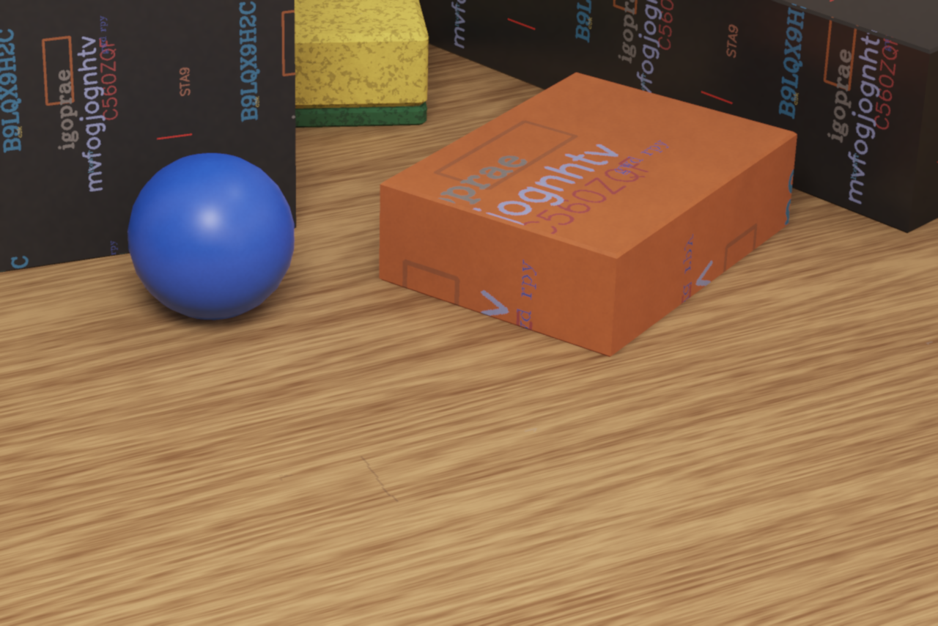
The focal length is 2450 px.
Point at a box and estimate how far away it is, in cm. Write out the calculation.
Pixel: (586, 210)
Opposite edges: (413, 165), (744, 256)
Size in pixels = √((744 - 413)² + (256 - 165)²) = 343 px
Actual size ≈ 9.5 cm
Distance from the camera = focal length · actual size / size in pixels = 2450 · 9.5 / 343 = 67.9 cm
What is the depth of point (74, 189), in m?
0.654
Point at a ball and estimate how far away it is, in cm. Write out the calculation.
Pixel: (211, 236)
Opposite edges: (152, 177), (269, 295)
Size in pixels = √((269 - 152)² + (295 - 177)²) = 166 px
Actual size ≈ 4.2 cm
Distance from the camera = focal length · actual size / size in pixels = 2450 · 4.2 / 166 = 62.0 cm
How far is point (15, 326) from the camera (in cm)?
63.1
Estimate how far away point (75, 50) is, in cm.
63.7
